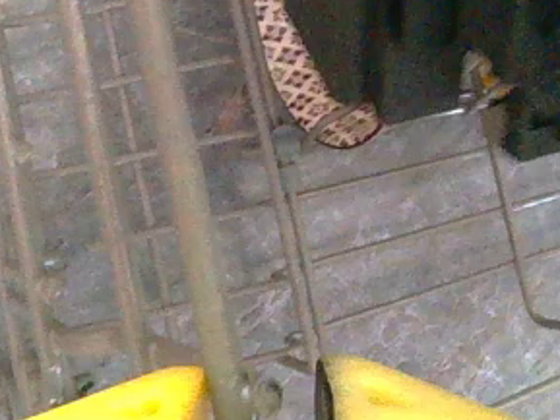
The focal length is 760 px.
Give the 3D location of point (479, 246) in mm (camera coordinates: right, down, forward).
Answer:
(102, 18, 397)

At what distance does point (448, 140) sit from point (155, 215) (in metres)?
0.159

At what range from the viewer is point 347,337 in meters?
0.364

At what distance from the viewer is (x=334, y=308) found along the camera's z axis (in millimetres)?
361

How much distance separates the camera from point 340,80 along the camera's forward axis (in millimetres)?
169

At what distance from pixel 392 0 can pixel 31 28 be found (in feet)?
0.679

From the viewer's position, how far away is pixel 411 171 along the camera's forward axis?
382 millimetres

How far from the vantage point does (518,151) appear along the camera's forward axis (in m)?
0.149

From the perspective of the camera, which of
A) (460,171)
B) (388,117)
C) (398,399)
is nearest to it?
(398,399)

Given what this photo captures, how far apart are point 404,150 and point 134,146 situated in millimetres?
138

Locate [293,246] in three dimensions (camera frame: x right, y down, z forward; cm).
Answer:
(0.6, 1.6, 35.3)

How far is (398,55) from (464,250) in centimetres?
25.4

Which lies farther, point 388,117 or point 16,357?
point 16,357

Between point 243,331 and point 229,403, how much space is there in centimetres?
25.6

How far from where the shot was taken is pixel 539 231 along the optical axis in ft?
1.356

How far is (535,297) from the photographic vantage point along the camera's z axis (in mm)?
410

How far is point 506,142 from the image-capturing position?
15.1cm

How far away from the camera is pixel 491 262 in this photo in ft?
1.310

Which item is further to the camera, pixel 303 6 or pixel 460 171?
pixel 460 171

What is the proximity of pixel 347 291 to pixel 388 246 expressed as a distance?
0.100 ft

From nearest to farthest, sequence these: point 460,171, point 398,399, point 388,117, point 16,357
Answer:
point 398,399 < point 388,117 < point 16,357 < point 460,171

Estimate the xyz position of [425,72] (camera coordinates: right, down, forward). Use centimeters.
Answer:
(3.0, -2.9, 15.7)

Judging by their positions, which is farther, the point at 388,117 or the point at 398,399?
the point at 388,117
